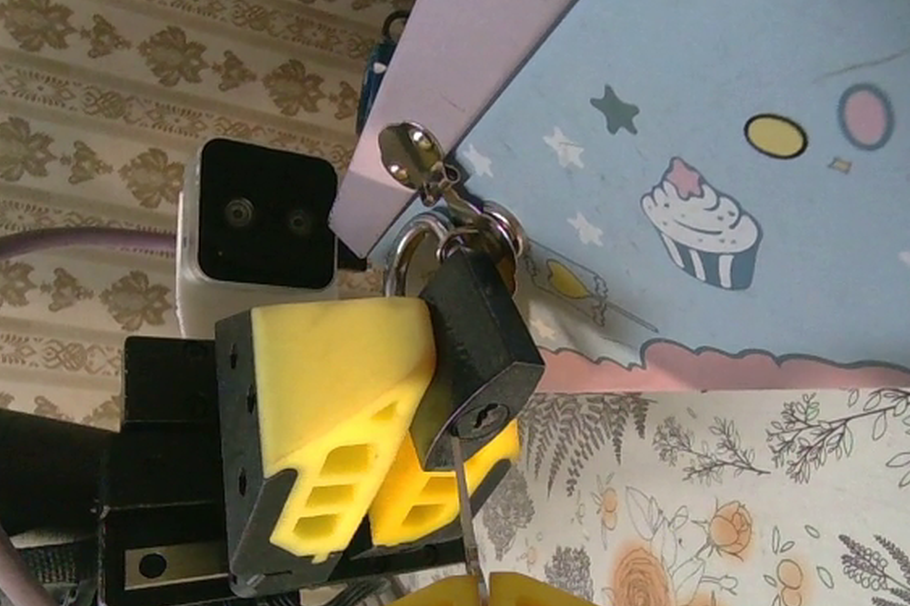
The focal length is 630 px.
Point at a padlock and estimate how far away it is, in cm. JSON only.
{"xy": [479, 353], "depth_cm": 10.4}
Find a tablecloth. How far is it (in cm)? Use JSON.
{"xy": [794, 516], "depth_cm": 17.9}
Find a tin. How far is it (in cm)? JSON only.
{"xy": [729, 126], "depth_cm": 6.4}
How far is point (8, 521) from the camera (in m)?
0.188
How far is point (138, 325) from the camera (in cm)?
70.7
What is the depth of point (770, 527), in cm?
18.7
